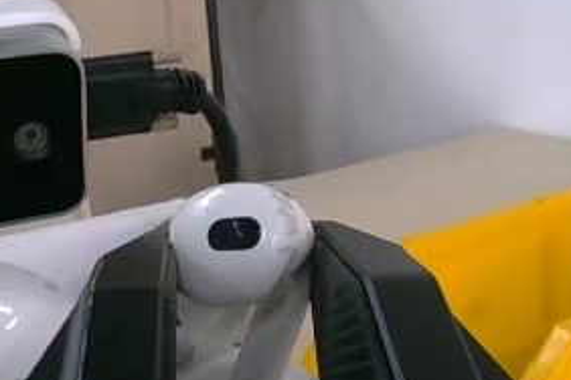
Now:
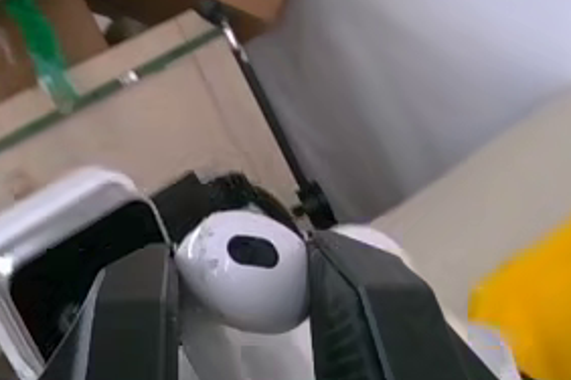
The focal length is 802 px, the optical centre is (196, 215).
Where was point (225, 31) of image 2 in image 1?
out of view
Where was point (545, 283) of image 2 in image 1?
[437, 265]
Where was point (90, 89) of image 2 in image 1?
out of view
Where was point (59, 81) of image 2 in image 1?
out of view
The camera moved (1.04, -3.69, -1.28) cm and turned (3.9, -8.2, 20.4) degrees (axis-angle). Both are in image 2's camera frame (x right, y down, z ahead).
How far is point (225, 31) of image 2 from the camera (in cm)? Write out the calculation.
Same point in image 1: out of view, so can't triangulate
Depth ≈ 120.3 cm
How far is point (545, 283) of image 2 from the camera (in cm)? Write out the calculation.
Same point in image 1: (437, 265)
Lens distortion: small
Corrected for the turn = (437, 265) rotated by (-3.9, 8.2, -20.4) degrees = (580, 210)
Disparity in y = 210 − 283 = -73 px
Pixels from centre = 210 − 215 = -5 px
Depth = (focal length × move down − pixels from centre × move ahead) ÷ disparity = (802 × (-3.69) − (-5) × (-1.28)) ÷ (-73) = (-2959.38 − 6.4) ÷ (-73) = -2965.78 ÷ (-73) = 40.6 cm
